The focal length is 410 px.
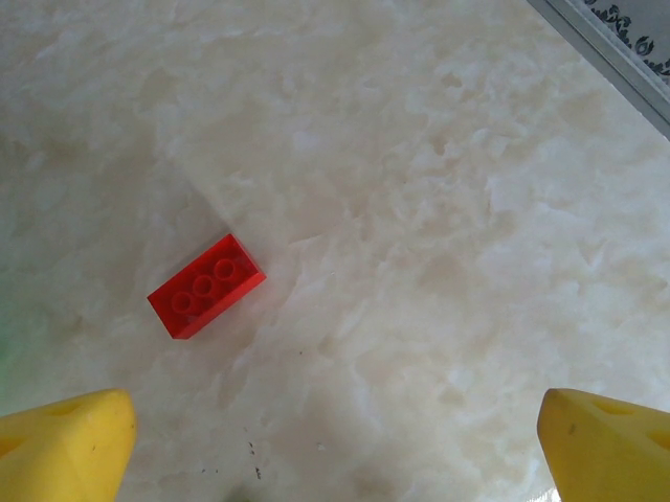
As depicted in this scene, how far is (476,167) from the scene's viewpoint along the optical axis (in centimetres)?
26.6

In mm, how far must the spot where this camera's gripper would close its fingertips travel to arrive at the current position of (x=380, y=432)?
162

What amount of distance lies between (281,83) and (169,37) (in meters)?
0.102

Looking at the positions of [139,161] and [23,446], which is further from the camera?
[139,161]

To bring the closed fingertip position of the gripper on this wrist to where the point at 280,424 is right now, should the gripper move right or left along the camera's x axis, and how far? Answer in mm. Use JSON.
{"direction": "left", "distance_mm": 34}

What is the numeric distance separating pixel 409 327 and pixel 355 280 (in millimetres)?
44

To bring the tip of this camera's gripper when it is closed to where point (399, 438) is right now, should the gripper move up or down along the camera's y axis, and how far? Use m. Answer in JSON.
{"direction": "down", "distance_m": 0.070}

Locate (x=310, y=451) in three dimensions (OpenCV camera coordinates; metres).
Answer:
(-0.015, 0.115, 0.240)

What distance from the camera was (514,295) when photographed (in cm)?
24.7

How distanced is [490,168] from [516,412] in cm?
14.9

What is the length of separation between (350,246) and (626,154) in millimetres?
184

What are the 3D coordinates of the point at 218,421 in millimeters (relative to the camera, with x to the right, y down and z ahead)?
(-71, 101, 249)

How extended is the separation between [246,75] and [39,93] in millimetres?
166

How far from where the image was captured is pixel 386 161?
0.274 m

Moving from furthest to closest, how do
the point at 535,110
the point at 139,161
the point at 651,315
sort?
the point at 139,161, the point at 535,110, the point at 651,315

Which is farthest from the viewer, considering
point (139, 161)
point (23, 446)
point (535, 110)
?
point (139, 161)

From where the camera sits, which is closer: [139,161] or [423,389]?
[423,389]

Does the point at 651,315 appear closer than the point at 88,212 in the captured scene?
Yes

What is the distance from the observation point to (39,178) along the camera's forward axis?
0.300 metres

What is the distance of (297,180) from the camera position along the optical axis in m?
0.278

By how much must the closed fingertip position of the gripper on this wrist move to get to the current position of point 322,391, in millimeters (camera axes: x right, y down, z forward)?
(-8, 46, 153)

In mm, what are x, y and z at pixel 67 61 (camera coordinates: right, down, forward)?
(-211, -153, 320)

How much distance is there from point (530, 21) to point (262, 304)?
0.881 feet

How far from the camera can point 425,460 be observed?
0.232m

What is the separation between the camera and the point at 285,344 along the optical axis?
25.5cm

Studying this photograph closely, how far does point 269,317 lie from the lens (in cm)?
26.0

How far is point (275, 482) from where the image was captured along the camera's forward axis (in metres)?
0.238
